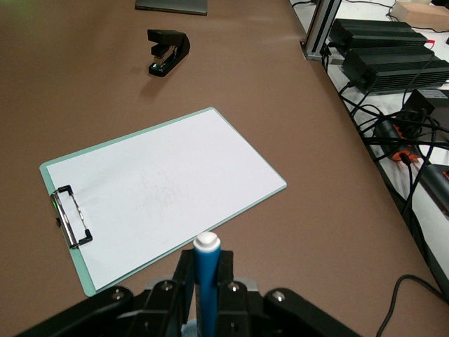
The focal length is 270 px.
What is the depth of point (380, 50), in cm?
68.7
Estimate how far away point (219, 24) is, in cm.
79.1
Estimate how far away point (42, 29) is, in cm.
65.2
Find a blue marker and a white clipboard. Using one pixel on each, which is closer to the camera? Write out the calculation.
Blue marker: at (206, 280), depth ≈ 14.6 cm
White clipboard: at (158, 189), depth ≈ 39.5 cm
Depths: 14.6 < 39.5
Closer: blue marker
